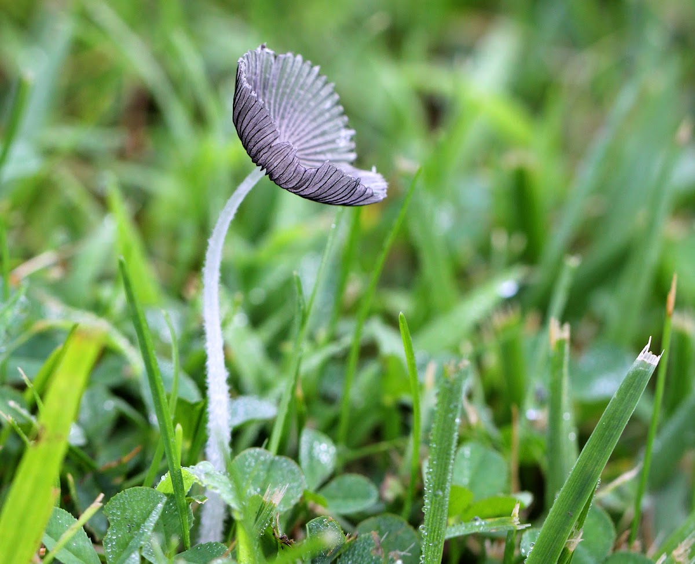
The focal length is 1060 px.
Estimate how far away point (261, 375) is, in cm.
11.9
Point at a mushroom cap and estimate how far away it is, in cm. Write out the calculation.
Pixel: (299, 131)
Endpoints: (243, 55), (357, 204)
Size in the image = √((357 − 243)² + (204 − 55)²) = 188 px
Actual size ≈ 1.6 cm
Distance from the camera = focal length × actual size ÷ size in the image = 1060 × 1.6 ÷ 188 = 9.0 cm
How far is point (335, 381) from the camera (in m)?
0.121
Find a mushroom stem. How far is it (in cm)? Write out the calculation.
Pixel: (216, 359)
Endpoints: (208, 539), (253, 170)
Size in the image = √((253 − 208)² + (539 − 170)²) = 372 px
Actual size ≈ 3.3 cm
Distance from the camera = focal length × actual size ÷ size in the image = 1060 × 3.3 ÷ 372 = 9.4 cm
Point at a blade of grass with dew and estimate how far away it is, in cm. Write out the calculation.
Pixel: (157, 400)
Endpoints: (122, 257), (189, 546)
Size in the image = √((189 − 122)² + (546 − 257)²) = 297 px
Actual size ≈ 2.5 cm
Distance from the camera = focal length × actual size ÷ size in the image = 1060 × 2.5 ÷ 297 = 8.9 cm
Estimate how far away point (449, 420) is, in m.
0.090
